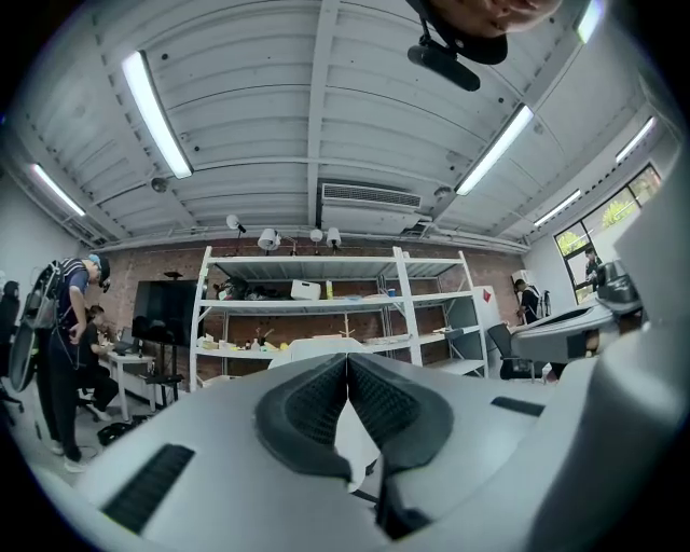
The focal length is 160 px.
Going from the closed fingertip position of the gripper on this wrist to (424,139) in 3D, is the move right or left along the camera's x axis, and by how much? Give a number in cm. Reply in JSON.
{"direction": "right", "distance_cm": 80.8}

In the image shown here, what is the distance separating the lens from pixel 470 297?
5.572 feet

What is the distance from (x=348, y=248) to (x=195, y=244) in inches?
93.00

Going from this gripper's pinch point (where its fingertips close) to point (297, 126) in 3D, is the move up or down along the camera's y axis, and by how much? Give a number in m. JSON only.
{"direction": "up", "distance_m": 1.409}

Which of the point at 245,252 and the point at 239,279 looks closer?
the point at 239,279

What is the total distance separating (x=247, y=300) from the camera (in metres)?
1.287

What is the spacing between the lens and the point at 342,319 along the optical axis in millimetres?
1949

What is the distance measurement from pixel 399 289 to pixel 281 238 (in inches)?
71.45

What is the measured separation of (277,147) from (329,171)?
627mm

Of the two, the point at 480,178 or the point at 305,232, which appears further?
the point at 305,232

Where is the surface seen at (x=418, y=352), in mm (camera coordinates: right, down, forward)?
(663, 694, 1310)

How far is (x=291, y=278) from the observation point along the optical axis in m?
1.950

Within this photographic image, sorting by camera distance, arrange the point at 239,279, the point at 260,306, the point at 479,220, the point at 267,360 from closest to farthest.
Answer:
the point at 260,306
the point at 239,279
the point at 267,360
the point at 479,220

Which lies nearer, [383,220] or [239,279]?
[239,279]

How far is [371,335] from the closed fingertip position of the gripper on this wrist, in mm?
1981

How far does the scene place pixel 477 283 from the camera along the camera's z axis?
8.476ft

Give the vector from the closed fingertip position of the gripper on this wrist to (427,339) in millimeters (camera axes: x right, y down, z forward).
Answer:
(758, 544, 1252)

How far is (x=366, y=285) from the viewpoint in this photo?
7.049 ft

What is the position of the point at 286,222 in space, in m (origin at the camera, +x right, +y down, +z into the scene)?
(-0.936, -0.835, 2.441)

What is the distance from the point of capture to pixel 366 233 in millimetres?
2334

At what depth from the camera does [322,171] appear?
5.520 feet

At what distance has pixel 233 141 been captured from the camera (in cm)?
113.1

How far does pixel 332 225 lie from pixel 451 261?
1581mm

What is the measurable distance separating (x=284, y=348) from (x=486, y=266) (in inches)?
154.24

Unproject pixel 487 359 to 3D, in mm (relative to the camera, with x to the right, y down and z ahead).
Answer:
(1746, 1038, 1475)

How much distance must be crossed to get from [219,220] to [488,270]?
512.8 cm

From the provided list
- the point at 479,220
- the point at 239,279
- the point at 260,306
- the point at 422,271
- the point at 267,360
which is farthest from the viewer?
the point at 479,220
